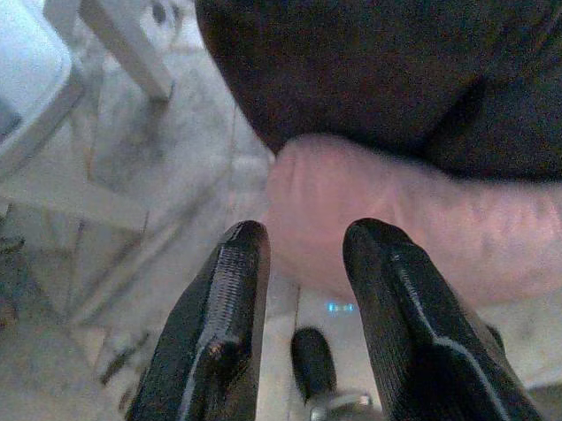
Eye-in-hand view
[INFO] the point at 298,356 depth: 24 inches
[INFO] depth reading for the point at 132,376: 26 inches
[INFO] depth to the point at 450,217: 14 inches
[INFO] the point at 228,25 vs the point at 326,213 farther: the point at 326,213
[INFO] farther from camera (the point at 277,195 vs the point at 407,285): the point at 277,195
